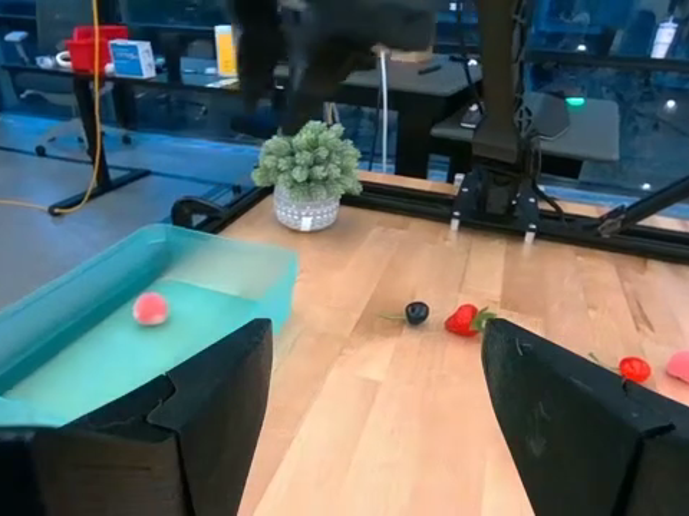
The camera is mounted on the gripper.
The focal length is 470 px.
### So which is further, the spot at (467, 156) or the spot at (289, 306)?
the spot at (467, 156)

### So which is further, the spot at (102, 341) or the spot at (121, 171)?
the spot at (121, 171)

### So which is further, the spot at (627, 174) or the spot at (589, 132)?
the spot at (627, 174)

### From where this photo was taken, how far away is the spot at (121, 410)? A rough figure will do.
65 mm

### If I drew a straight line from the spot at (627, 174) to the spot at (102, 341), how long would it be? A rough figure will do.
3740 mm

